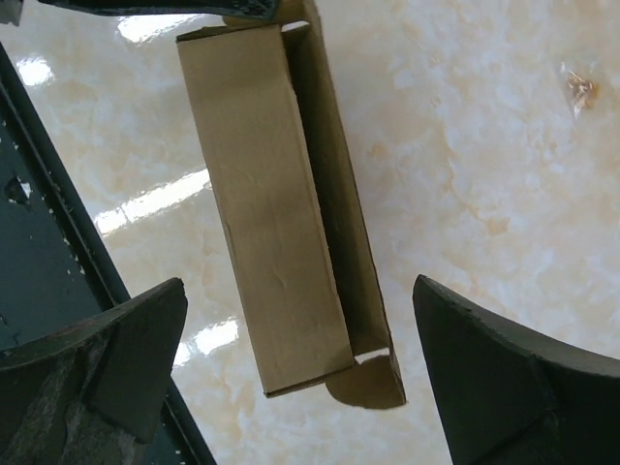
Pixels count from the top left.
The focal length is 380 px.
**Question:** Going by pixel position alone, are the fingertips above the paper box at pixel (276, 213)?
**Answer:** no

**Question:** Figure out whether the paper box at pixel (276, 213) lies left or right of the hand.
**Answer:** left

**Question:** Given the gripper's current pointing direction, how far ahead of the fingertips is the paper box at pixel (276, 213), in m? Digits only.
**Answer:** 0.046

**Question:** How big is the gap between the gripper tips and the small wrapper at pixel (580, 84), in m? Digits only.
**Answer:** 0.291

